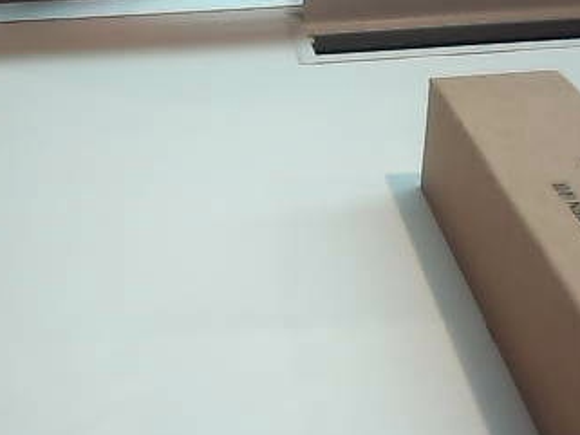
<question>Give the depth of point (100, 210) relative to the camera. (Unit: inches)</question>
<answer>It's roughly 18.0 inches from the lens.</answer>
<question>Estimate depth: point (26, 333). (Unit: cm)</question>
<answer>I'd estimate 36.1 centimeters.</answer>
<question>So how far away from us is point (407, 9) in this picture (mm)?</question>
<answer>I'd estimate 756 millimeters.</answer>
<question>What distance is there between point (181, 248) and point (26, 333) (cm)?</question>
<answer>Estimated: 9.5 centimeters.</answer>
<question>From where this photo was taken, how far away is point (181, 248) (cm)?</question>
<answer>About 42.2 centimeters.</answer>
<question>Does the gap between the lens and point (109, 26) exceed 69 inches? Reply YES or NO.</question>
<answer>NO</answer>
